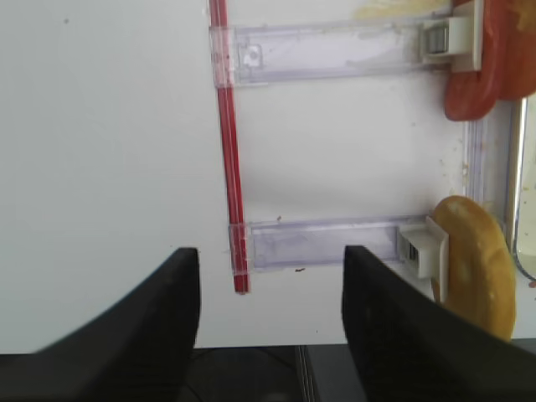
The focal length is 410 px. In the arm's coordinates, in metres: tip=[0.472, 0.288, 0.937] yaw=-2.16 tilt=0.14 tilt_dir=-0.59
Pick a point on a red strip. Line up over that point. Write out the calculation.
Red strip: at (239, 255)
Spot straight below the gripper: (268, 166)
Error right in the picture ~ -0.022 m
Error up in the picture ~ -0.068 m
Picture right, in the arm's axes = (cos(yaw), sin(yaw)) = (cos(-2.16), sin(-2.16)) = (-0.556, -0.831)
Picture up, in the arm's axes = (-sin(yaw), cos(yaw)) = (0.831, -0.556)
Move = error right * picture right + error up * picture up = -0.022 * (-0.556, -0.831) + (-0.068) * (0.831, -0.556) = (-0.044, 0.056) m
Target = tip + move = (0.472, 0.288) + (-0.044, 0.056) = (0.428, 0.344) m
Distance to move = sqrt((-0.044)**2 + 0.056**2) = 0.071 m
Lined up already (within 0.02 m)? 0.071 >= 0.02, so no
